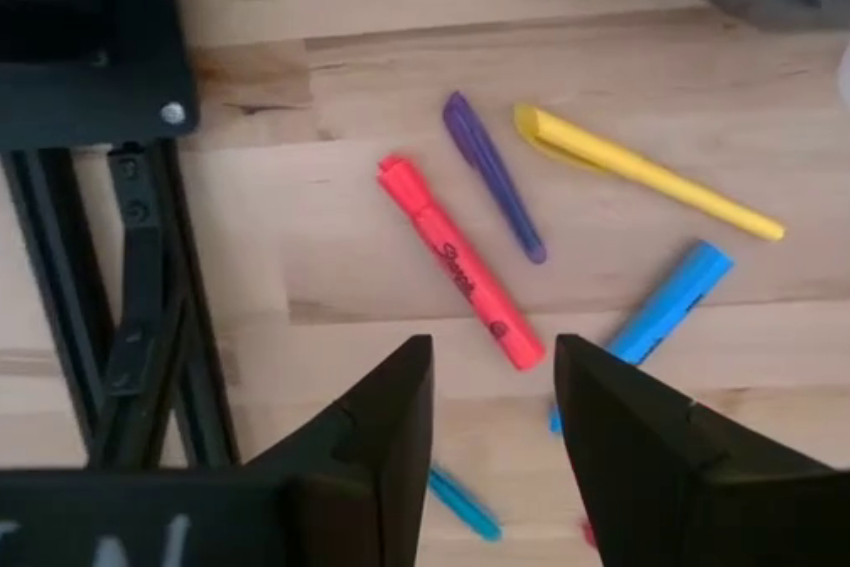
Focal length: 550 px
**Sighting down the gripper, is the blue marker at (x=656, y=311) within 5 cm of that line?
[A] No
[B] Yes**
[A]

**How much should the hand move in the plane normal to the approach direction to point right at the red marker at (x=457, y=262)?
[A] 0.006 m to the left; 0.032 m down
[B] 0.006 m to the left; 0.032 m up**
[A]

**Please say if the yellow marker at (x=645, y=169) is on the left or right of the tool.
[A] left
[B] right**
[B]

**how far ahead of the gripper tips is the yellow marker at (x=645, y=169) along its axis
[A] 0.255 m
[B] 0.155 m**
[B]

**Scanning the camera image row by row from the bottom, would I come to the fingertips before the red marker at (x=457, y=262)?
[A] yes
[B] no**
[A]

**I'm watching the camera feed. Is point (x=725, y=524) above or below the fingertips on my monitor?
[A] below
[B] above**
[A]

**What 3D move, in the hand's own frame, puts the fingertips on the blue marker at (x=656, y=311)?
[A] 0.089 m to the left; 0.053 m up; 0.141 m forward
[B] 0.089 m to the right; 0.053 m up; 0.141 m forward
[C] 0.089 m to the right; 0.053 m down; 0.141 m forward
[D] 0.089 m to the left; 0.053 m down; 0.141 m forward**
[C]

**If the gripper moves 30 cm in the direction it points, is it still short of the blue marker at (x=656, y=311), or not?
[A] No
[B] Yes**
[A]

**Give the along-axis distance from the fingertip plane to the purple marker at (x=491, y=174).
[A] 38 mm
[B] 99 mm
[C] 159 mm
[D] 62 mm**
[C]

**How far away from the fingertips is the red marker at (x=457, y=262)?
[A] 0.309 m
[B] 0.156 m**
[B]

